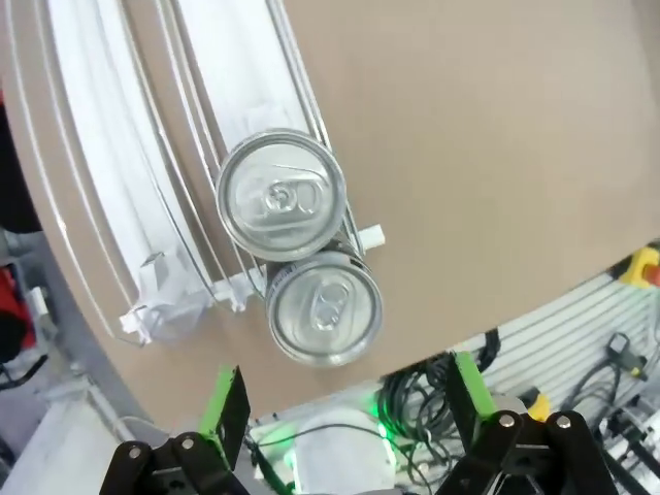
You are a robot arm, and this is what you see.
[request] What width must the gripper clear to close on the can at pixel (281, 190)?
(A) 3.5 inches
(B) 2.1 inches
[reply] B
